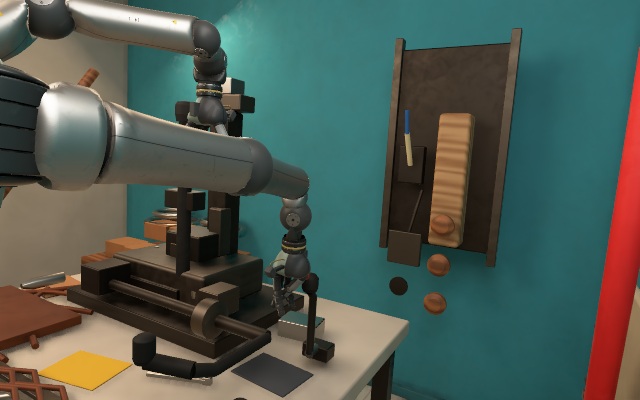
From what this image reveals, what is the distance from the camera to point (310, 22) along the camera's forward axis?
246.4cm

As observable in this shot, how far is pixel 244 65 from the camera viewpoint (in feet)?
8.968

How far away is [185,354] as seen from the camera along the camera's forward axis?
1137 mm

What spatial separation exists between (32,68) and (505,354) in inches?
134.47

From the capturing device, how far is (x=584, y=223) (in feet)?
6.060

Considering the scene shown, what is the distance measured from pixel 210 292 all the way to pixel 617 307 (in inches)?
38.32

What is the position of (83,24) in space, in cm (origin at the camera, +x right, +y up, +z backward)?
(-44.4, 32.9, -75.4)

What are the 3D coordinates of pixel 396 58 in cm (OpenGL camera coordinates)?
(37.6, 69.6, -197.6)

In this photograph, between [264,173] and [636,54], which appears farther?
[636,54]

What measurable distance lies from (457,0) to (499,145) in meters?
0.824

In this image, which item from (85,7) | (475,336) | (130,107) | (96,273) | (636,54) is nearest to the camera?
(85,7)

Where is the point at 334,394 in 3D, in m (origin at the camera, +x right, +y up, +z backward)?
(0.036, -0.480, -0.991)

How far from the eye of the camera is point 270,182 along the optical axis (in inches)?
27.64

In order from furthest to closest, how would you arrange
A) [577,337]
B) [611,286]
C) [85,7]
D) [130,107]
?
[130,107]
[577,337]
[85,7]
[611,286]

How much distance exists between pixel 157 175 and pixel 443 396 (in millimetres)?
2245

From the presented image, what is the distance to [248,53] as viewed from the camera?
271.0 cm

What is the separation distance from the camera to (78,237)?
3.124 metres

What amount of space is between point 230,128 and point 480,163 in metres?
1.132

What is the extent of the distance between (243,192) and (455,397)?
208.4cm

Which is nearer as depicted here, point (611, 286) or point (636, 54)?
point (611, 286)

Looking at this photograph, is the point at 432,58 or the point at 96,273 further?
the point at 432,58

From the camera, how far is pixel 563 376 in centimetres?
193.3

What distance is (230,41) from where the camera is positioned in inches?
109.36
